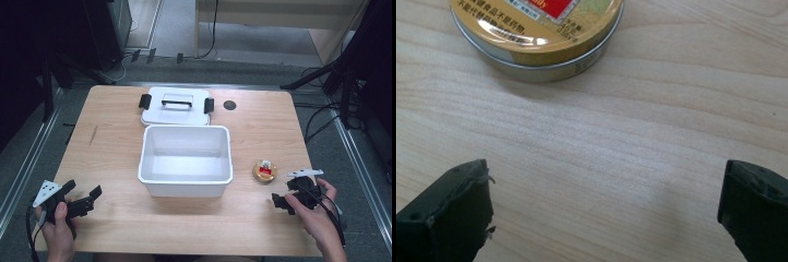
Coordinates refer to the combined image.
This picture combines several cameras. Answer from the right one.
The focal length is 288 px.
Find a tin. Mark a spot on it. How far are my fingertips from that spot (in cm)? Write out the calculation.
Where the fingertips would meet: pixel (604, 175), depth ≈ 11.2 cm
Tin: pixel (537, 31), depth ≈ 10.4 cm
Forward = object depth - fingertip depth = 10.4 - 11.2 = -0.8 cm
Right of the fingertips ≈ -2.5 cm
Down from the fingertips ≈ -5.3 cm
Total distance = sqrt(forward^2 + right^2 + down^2) = sqrt((-0.8)^2 + (-2.5)^2 + (-5.3)^2) = 5.9 cm
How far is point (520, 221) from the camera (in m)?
0.11
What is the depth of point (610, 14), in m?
0.11
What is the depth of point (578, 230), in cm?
11.3
